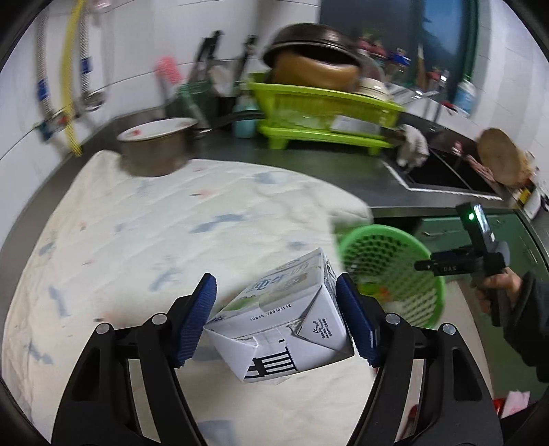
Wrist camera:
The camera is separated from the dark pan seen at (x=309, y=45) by 335 millimetres.
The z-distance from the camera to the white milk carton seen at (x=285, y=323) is 86 millimetres.
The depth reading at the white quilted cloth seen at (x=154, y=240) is 285 millimetres.
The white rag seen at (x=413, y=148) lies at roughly 474 millimetres from the camera.
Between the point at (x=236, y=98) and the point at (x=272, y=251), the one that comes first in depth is the point at (x=272, y=251).
